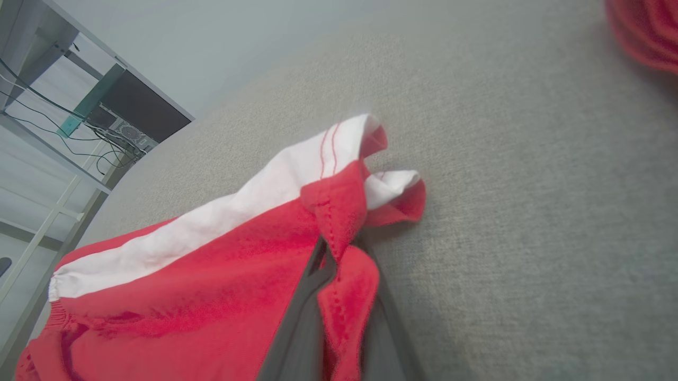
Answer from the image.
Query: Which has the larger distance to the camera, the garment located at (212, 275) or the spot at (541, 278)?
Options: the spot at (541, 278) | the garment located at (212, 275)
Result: the garment located at (212, 275)
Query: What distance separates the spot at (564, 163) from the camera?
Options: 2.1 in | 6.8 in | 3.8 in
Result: 3.8 in
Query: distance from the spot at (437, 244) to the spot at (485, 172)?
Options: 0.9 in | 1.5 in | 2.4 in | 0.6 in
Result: 1.5 in
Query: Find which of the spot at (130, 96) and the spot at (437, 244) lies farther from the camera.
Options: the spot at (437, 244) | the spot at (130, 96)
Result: the spot at (130, 96)
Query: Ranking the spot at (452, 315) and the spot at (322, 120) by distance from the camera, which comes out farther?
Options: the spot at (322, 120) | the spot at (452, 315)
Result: the spot at (322, 120)
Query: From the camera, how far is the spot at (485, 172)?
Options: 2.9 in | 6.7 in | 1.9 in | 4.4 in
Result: 4.4 in
